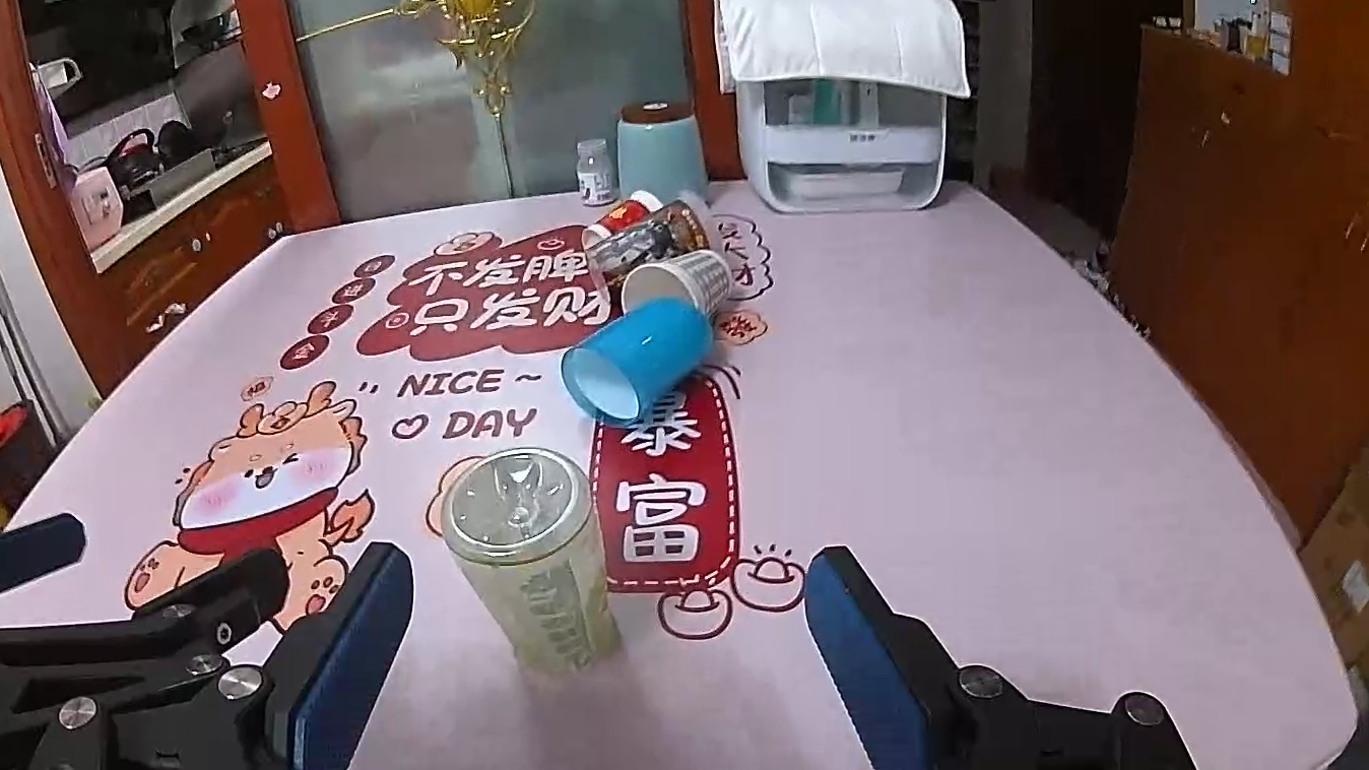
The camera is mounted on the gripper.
**How wide is the blue cup at (657, 344) from the gripper's point of view?**
2.5 in

**From the camera's point of view, which is nearer: the teal canister at (657, 151) or the white appliance at (843, 69)?**
the white appliance

**How far is the blue cup at (657, 344) from where the picture was taken?**
17.1 in

**What's the biggest dimension of the blue cup at (657, 344)?**
4.5 in

